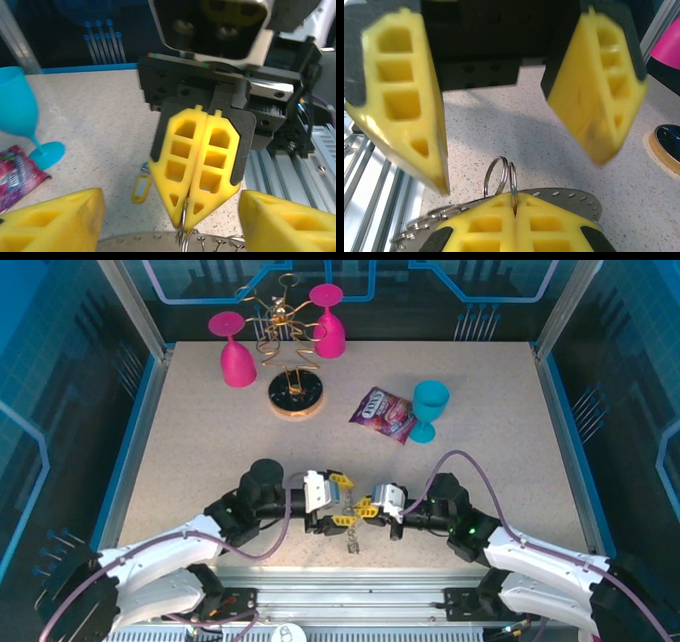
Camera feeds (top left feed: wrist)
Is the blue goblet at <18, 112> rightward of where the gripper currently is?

no

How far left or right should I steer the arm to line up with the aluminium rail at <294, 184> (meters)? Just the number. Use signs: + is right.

0.178

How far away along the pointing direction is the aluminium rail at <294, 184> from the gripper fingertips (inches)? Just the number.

6.2

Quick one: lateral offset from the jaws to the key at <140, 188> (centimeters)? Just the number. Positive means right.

-4.6

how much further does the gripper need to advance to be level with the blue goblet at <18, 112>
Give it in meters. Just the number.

0.204

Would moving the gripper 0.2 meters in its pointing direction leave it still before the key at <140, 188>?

no

